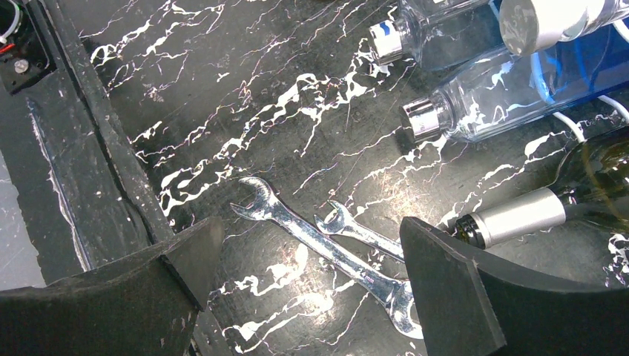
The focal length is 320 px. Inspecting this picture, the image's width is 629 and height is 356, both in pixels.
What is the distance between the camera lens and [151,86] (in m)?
0.378

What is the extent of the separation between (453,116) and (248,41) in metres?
0.243

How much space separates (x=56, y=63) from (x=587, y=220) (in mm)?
594

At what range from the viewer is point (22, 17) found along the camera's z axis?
1.402 feet

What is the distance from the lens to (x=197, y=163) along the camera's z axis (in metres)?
0.347

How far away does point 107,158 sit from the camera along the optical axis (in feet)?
1.226

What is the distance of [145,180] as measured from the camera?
0.357 m

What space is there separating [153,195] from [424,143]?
0.290 m

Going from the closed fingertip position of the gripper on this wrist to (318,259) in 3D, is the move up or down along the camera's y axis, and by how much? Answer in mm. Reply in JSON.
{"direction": "down", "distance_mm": 54}

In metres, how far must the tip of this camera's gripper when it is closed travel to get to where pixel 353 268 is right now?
0.161

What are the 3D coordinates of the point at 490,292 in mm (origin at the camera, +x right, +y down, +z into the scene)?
(41, 26, 74)

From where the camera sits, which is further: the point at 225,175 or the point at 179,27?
the point at 179,27

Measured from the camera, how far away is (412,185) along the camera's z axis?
0.988 ft

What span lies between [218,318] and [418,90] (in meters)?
0.298

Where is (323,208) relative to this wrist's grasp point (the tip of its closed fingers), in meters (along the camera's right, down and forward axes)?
(0.010, 0.007, 0.164)

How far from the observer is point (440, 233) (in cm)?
11.8

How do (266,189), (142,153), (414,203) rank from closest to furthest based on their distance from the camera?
(414,203)
(266,189)
(142,153)

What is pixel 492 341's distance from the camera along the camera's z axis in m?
0.074

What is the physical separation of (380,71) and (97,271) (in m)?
0.306

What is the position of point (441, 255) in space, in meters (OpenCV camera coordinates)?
(0.040, 0.024, 0.102)

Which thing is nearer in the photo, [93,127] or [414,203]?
[414,203]

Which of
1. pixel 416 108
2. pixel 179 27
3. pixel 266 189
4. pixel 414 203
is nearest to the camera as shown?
pixel 416 108

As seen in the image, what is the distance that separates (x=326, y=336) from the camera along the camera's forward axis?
0.950 ft

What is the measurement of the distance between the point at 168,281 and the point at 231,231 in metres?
0.236

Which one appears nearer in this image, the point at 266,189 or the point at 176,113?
the point at 266,189

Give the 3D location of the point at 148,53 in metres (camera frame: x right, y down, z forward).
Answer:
(-0.203, -0.156, 0.388)

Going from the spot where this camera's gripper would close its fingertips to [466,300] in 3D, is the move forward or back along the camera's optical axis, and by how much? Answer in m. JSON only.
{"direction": "back", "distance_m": 0.063}
